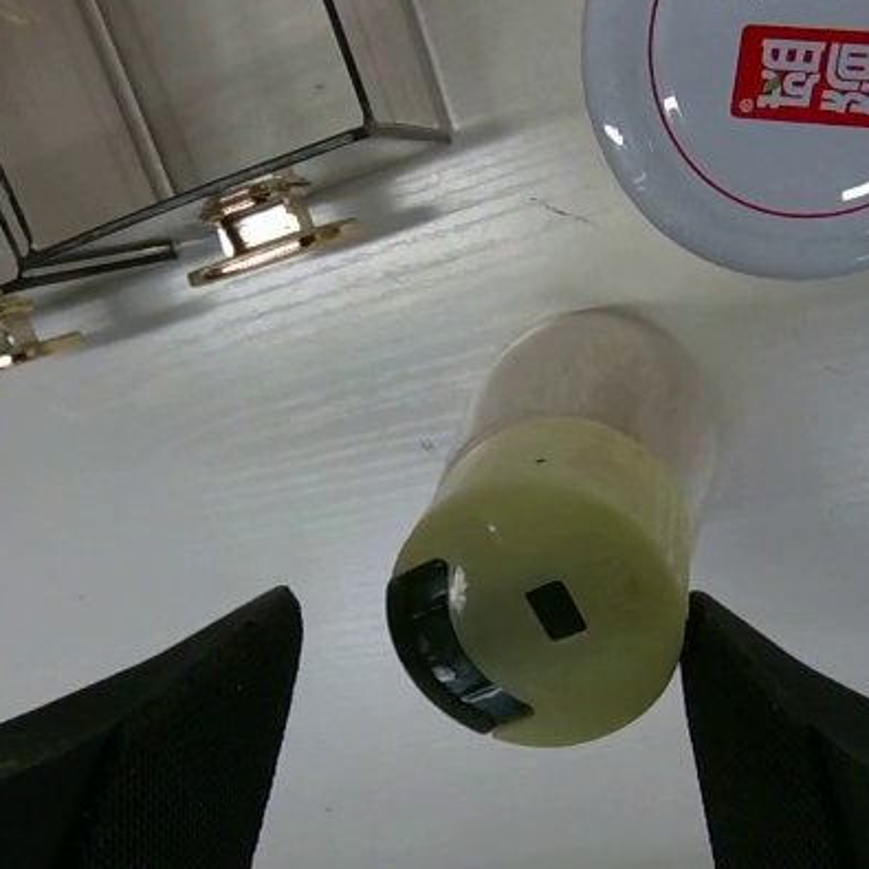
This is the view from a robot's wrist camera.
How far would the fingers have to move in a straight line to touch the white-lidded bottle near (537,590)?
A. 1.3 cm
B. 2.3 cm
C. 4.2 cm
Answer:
B
